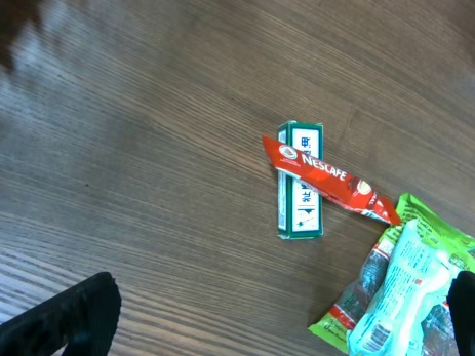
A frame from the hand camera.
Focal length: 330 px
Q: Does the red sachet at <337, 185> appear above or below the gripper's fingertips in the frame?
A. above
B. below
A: A
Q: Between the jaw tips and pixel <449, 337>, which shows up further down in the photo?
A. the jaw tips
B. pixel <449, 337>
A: B
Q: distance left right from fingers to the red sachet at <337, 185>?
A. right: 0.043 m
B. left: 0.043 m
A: A
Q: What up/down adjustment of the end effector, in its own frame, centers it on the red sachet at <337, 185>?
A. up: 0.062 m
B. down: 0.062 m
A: B
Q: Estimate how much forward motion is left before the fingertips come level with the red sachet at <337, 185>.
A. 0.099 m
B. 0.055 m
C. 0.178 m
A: C
